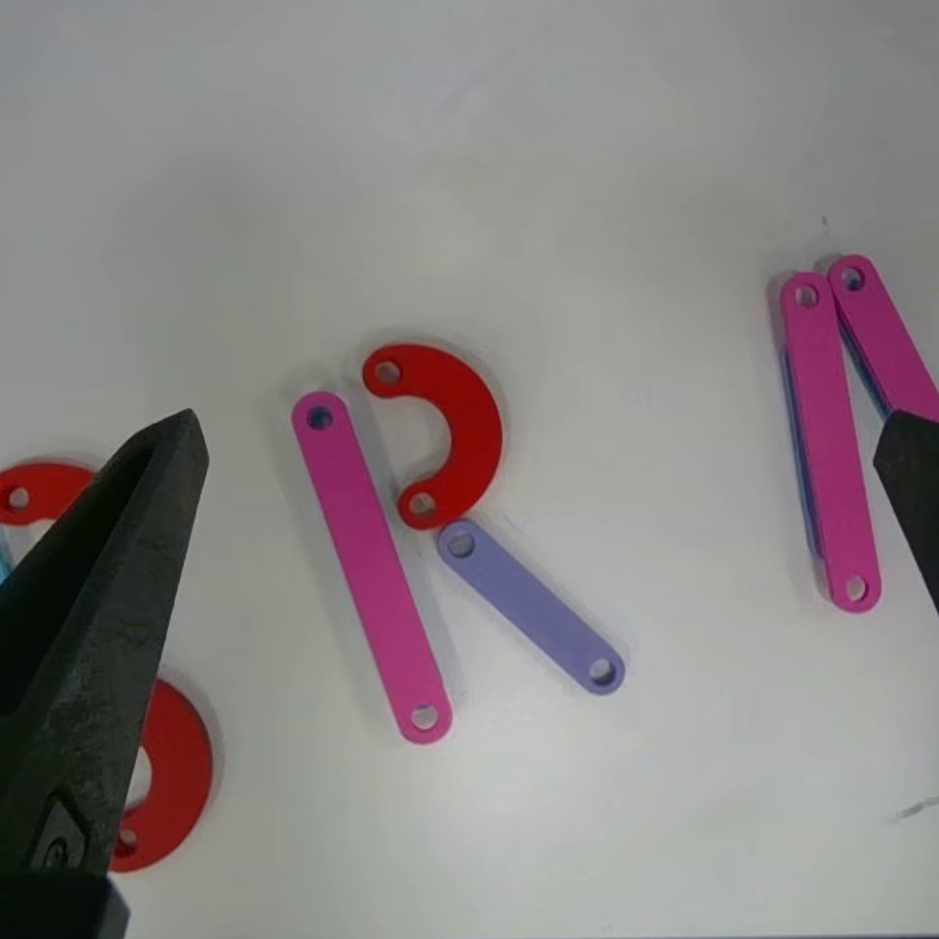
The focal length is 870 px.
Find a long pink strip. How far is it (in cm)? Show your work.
Location: (802, 304)
Opposite edges: (798, 275), (862, 611)
Apparent size = √((862 - 798)² + (611 - 275)²) = 342 px
Real size ≈ 13.1 cm
Depth = focal length · real size / apparent size = 870 · 13.1 / 342 = 33.3 cm
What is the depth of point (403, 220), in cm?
32.6
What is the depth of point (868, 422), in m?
0.339
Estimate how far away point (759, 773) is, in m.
0.332
